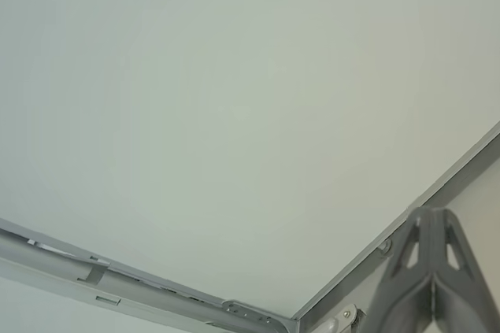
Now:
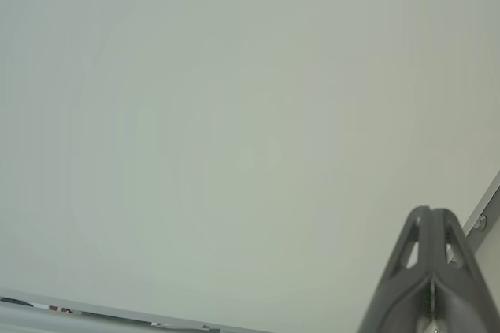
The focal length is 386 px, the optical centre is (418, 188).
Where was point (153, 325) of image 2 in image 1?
[30, 243]
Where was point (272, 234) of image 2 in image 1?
[195, 176]
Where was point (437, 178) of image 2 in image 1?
[384, 162]
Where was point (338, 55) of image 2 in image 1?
[318, 8]
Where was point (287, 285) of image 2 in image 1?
[198, 234]
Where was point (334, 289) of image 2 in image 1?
[248, 249]
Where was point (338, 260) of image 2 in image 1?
[260, 221]
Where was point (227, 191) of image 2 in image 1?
[156, 117]
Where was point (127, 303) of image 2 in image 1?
[6, 212]
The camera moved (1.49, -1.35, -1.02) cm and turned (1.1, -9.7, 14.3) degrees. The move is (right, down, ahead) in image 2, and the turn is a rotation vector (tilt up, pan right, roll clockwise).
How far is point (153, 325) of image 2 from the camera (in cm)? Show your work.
Same point in image 1: (30, 243)
Lens distortion: too large to triangulate
Estimated depth ~ 76.6 cm
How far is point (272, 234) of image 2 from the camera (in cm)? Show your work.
Same point in image 1: (195, 176)
Lens distortion: small
Corrected for the turn = (195, 176) rotated by (-1.1, 9.7, -14.3) degrees = (279, 228)
Parallax in x = 279 - 272 = 7 px, too small to triangulate
Estimated depth ~ 73.1 cm
